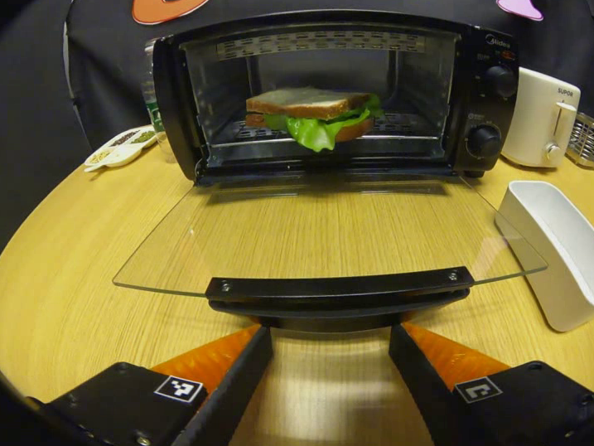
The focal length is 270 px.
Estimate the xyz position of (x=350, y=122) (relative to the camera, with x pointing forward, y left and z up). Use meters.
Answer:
(0.216, -0.046, 0.102)

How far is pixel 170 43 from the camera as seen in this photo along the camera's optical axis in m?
0.153

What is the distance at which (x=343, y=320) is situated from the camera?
0.119m

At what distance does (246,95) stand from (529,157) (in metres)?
0.392

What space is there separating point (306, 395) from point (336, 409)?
0.061 feet

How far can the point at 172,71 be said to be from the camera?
0.176 metres

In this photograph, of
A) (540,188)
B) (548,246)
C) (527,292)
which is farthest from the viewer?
(540,188)

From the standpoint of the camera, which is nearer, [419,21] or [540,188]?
[419,21]

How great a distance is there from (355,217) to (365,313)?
0.116m

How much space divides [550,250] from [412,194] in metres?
0.142

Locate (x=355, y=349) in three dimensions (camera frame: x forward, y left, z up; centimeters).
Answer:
(13.6, -3.2, -8.5)

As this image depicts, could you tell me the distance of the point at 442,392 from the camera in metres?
0.065

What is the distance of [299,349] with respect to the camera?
0.141m

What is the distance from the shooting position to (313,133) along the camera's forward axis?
8.38 inches

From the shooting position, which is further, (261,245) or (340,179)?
(340,179)

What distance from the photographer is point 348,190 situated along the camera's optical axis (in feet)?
0.810

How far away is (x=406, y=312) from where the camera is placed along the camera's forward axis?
114 mm

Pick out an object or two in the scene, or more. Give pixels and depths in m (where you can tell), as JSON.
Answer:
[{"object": "toaster", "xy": [542, 128], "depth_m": 0.192}, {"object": "sandwich", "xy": [311, 117], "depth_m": 0.216}, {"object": "empty white tray", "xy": [568, 254]}, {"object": "table", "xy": [57, 275]}, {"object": "oven", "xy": [340, 99], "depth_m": 0.218}]
